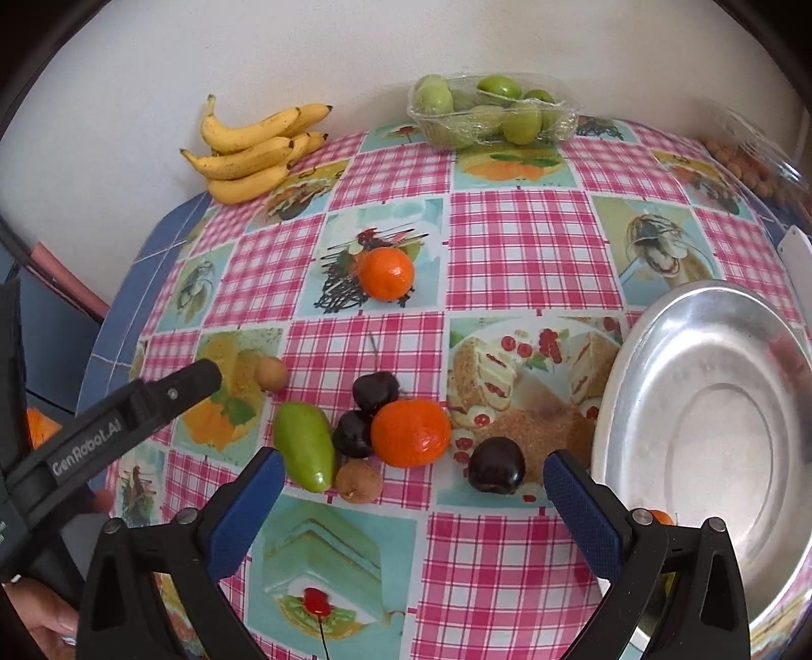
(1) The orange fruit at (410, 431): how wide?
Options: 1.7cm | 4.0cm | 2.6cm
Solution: 4.0cm
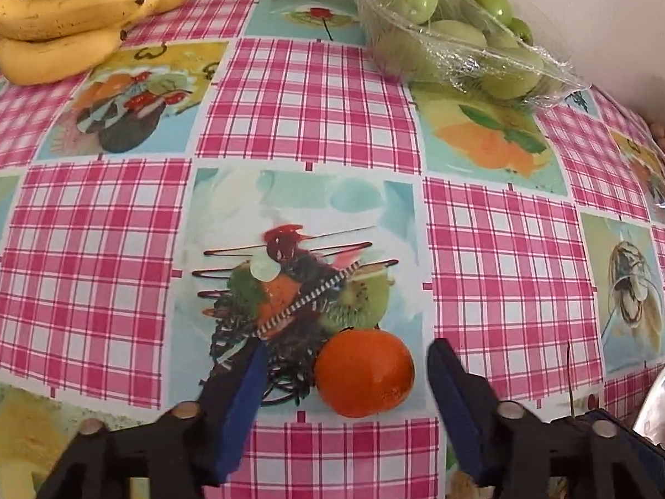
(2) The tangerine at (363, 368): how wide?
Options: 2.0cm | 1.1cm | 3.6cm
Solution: 3.6cm
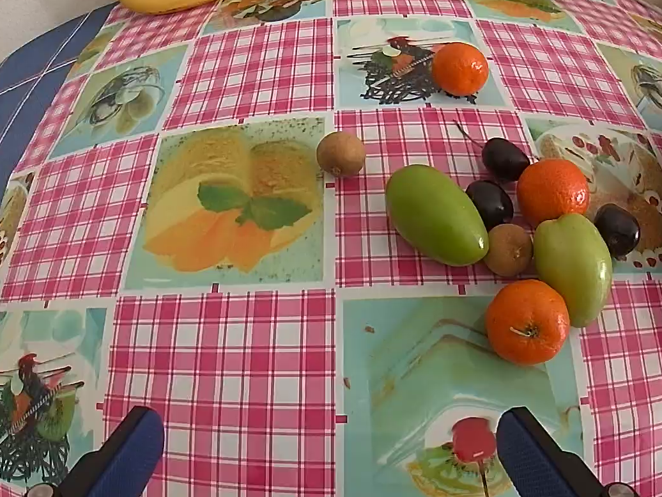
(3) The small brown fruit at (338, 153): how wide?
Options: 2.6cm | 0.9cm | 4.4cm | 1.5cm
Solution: 2.6cm
